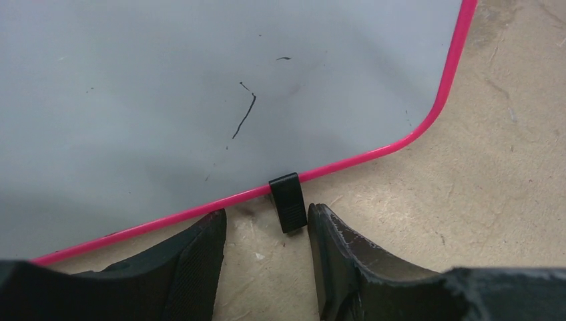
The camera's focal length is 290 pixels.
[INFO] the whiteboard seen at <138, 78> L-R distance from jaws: 4.1 centimetres left.
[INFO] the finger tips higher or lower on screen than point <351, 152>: Lower.
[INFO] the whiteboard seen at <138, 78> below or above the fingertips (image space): Above.
